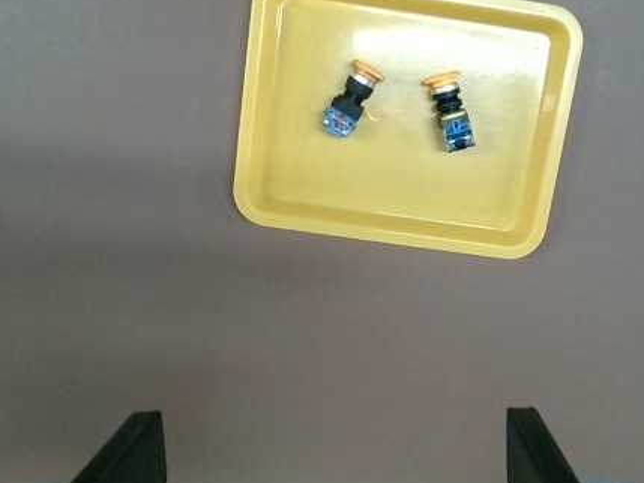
(1) Compute the depth of the yellow tray at pixel (403, 197) in camera coordinates. Use mm. A rough figure will do.
Solution: 632
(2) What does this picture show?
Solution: A shallow yellow tray on a plain grey surface holds small parts with orange tops, black middles and blue bases, and dark gripper fingers show at the bottom edge.
(3) Estimate depth: pixel (123, 309). Use mm. A rough figure will do.
Solution: 691
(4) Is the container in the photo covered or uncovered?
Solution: Uncovered
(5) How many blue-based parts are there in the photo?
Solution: There are two of them.
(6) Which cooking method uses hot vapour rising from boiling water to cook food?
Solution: Steaming
(7) If I drew a straight line from pixel (500, 300) to the yellow tray at pixel (403, 197), how long would it be? Use mm. A rough figure will do.
Solution: 162
